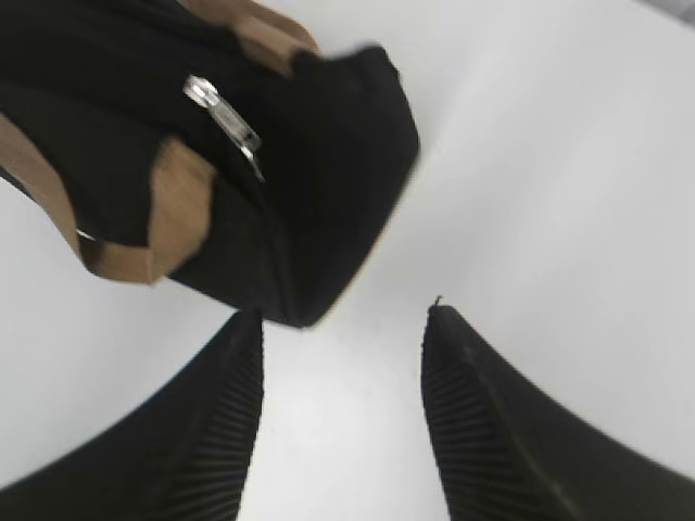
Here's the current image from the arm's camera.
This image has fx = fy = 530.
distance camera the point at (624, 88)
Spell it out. fourteen inches
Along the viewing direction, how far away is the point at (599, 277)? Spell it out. fourteen inches
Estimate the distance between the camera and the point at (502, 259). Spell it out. fourteen inches
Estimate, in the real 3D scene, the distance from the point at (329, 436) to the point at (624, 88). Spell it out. twelve inches
